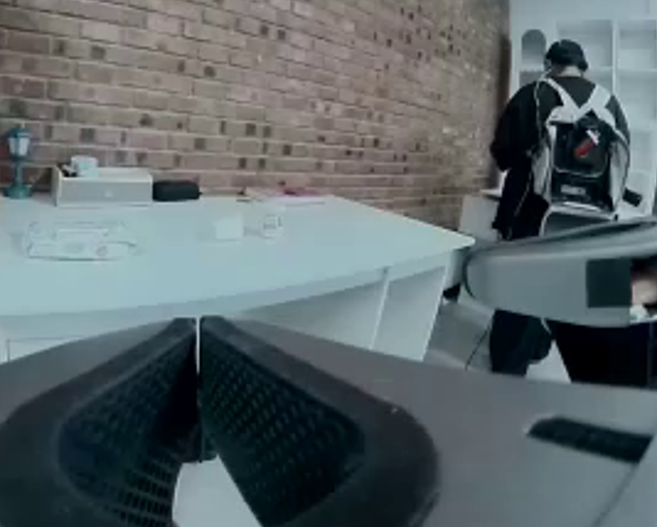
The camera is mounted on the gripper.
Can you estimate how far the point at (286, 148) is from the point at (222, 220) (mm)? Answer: 685 millimetres
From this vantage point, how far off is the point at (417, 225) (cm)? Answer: 125.9 centimetres
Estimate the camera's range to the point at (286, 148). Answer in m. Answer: 1.334 metres
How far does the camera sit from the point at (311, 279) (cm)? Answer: 69.6 centimetres
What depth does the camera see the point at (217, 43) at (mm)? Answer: 977 millimetres
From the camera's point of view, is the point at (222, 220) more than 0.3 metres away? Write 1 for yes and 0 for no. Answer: 1
